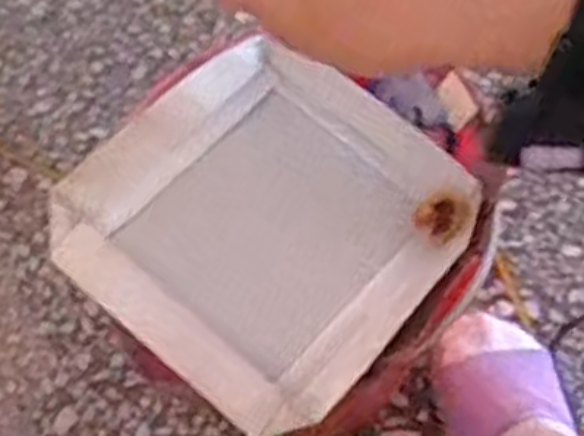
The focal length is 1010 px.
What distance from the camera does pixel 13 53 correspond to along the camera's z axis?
1.039 metres

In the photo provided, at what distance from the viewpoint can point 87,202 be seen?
62.2cm

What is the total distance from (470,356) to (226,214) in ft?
0.958

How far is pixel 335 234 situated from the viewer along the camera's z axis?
65.5 cm

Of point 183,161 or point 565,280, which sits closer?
point 183,161

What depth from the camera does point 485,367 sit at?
0.829 metres

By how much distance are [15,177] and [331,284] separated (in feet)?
1.513

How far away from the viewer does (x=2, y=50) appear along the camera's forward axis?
1041 mm

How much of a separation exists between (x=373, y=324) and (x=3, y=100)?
22.07 inches

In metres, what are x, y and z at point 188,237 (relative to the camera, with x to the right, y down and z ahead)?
(-0.066, 0.012, 0.638)

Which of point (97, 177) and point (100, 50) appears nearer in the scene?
point (97, 177)

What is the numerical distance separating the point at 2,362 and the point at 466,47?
612mm

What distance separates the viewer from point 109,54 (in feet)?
3.400

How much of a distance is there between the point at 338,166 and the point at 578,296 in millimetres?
349

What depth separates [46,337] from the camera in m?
0.896

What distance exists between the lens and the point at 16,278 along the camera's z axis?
36.58 inches

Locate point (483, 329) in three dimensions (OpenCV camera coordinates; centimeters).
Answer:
(16.5, 9.6, 87.2)

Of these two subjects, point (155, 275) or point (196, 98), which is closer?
point (155, 275)

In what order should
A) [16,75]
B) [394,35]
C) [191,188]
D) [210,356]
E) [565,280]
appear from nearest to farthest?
[394,35] < [210,356] < [191,188] < [565,280] < [16,75]

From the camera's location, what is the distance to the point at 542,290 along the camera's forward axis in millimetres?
921

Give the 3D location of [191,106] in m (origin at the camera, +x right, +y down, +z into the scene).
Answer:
(-0.068, -0.075, 0.680)

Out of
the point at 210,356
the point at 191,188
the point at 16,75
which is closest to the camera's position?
the point at 210,356

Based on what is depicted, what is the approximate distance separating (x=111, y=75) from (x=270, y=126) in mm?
391
